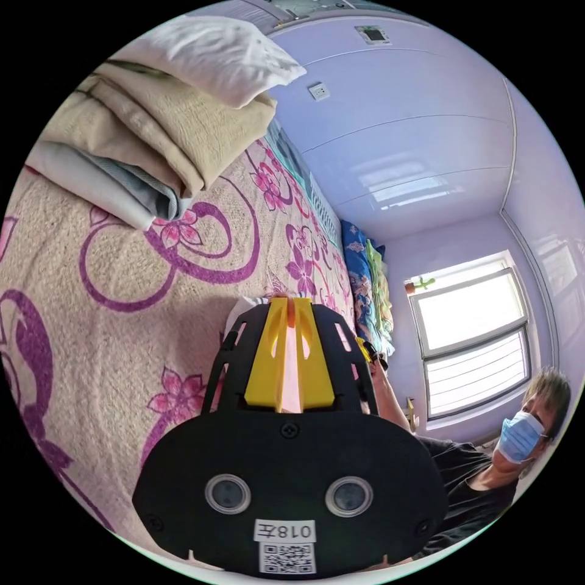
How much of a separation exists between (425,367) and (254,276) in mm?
1937

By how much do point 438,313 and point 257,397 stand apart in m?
2.08

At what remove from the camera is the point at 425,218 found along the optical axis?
1486mm

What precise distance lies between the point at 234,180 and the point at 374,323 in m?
1.12

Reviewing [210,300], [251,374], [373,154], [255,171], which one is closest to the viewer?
[251,374]

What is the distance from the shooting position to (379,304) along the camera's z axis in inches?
48.18

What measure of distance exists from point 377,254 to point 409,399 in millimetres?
1479

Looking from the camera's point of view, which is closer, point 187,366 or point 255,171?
point 187,366

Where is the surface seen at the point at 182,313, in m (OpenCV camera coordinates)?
(-0.120, 0.016, 0.162)

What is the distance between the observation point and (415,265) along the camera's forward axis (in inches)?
65.62

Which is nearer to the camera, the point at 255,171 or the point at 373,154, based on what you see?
the point at 255,171

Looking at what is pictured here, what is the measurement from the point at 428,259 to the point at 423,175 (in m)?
0.96

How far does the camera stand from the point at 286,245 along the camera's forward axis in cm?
43.2

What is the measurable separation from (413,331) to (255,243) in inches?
69.88

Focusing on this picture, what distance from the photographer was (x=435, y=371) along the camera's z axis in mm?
1384

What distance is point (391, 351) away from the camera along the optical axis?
4.425ft

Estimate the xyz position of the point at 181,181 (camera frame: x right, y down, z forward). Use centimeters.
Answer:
(-9.2, -9.4, 10.2)

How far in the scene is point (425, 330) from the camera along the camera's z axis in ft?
4.80

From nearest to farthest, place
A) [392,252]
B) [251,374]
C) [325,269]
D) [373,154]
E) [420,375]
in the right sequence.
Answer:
[251,374]
[325,269]
[373,154]
[420,375]
[392,252]

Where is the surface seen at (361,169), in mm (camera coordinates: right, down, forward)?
(534, -1024, 1078)

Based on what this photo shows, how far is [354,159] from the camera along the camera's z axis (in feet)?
3.31

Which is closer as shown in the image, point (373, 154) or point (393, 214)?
point (373, 154)

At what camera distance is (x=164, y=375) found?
12.4 centimetres
